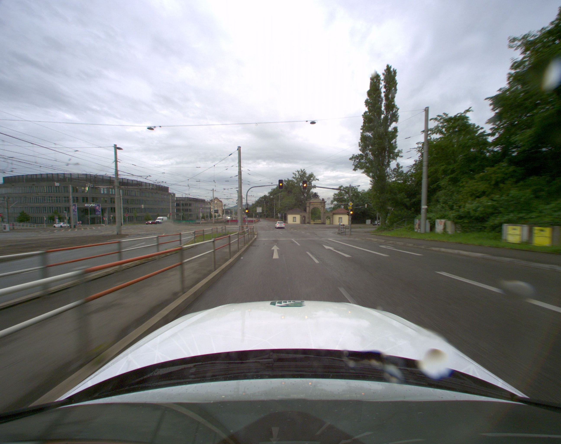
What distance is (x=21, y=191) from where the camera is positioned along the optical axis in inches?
3055

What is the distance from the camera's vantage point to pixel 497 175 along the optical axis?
1663cm

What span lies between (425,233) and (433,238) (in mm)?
4397

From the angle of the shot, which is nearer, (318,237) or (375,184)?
(318,237)

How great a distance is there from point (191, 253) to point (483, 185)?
72.9ft

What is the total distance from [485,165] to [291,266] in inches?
846

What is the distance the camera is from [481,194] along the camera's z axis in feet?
55.6

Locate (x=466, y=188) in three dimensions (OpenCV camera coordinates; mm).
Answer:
(15237, -2670, 17561)

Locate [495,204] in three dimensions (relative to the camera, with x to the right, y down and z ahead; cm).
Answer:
(1547, -117, 1536)

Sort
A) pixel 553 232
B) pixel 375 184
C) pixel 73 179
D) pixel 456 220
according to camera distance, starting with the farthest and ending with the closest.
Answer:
pixel 73 179, pixel 375 184, pixel 456 220, pixel 553 232

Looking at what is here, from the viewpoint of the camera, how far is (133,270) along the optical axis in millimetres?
6704

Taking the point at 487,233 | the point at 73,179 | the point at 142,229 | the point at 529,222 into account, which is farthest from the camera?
the point at 73,179

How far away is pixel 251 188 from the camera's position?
23690mm

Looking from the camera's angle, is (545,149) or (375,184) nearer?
(545,149)

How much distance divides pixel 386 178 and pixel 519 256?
21.9m

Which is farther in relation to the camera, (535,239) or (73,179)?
(73,179)

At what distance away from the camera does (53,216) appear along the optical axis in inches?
2822

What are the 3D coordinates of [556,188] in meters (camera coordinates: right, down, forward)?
(17.19, -2.02, 13.24)

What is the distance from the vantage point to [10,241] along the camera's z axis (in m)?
18.3

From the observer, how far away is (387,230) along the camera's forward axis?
28.1m

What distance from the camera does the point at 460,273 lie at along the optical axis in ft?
20.1

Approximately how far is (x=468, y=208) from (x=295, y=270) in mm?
14420

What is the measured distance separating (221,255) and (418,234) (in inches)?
685
